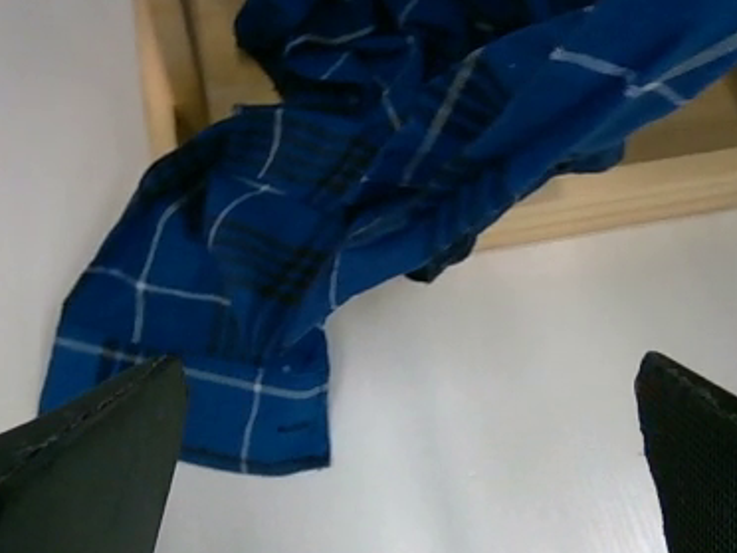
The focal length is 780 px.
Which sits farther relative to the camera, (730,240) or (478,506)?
(730,240)

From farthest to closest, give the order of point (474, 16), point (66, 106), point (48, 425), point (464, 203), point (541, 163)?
point (66, 106) > point (474, 16) > point (464, 203) > point (541, 163) > point (48, 425)

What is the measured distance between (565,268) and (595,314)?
0.03 meters

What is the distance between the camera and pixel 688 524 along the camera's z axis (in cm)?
11.9

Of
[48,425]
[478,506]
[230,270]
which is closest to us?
[48,425]

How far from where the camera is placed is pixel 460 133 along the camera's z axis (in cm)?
25.8

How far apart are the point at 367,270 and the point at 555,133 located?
86mm

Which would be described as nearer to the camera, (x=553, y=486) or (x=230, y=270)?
(x=230, y=270)

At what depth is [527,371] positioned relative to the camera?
0.42m

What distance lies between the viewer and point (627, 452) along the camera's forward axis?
408mm

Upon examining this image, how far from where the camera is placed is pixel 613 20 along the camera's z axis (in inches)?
6.16

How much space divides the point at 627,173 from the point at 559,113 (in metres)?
0.25

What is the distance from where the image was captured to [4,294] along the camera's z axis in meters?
0.43

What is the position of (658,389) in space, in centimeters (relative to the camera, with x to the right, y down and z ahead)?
(5.1, 2.0, 13.4)

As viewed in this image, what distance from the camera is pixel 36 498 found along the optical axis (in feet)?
0.31

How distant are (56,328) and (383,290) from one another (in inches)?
6.83

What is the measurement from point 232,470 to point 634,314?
0.24 meters

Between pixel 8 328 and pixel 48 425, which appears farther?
pixel 8 328

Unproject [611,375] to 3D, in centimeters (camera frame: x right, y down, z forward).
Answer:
(13.5, 5.5, 42.6)

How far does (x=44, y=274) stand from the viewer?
435mm

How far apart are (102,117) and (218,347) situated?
174mm

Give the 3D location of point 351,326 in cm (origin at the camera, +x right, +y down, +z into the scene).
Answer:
(-0.9, 2.8, 43.2)

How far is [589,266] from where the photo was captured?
0.45 m
